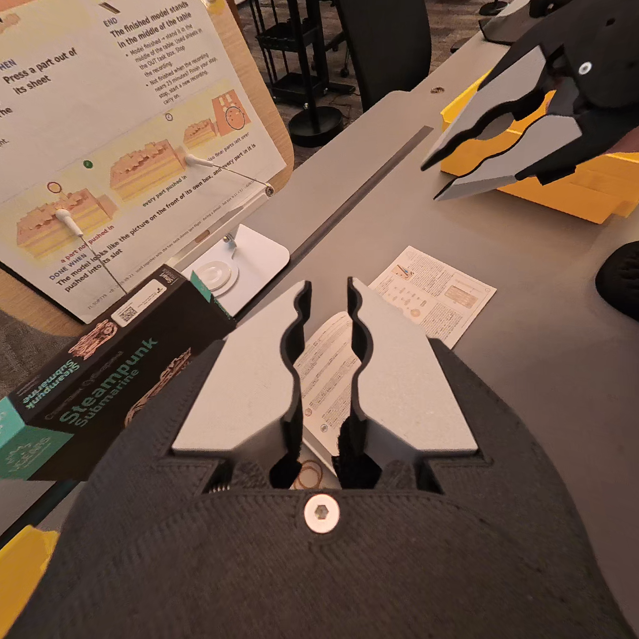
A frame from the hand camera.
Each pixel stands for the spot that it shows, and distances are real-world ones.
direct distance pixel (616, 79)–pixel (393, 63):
37 in
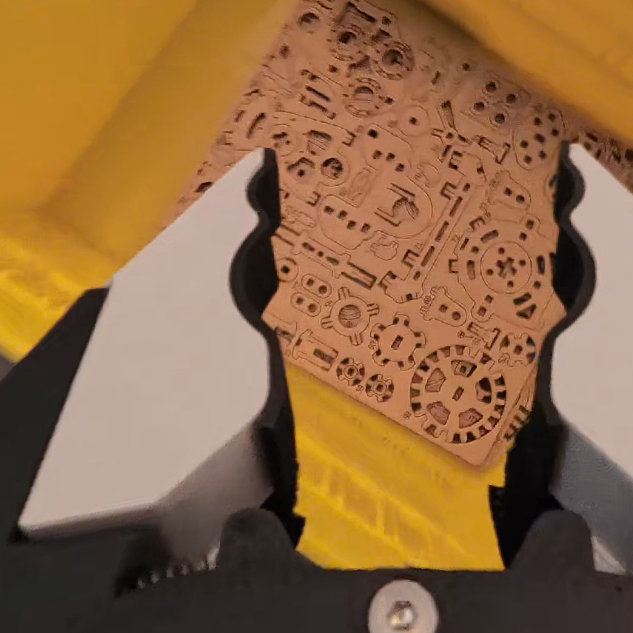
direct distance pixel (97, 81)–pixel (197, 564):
10 in
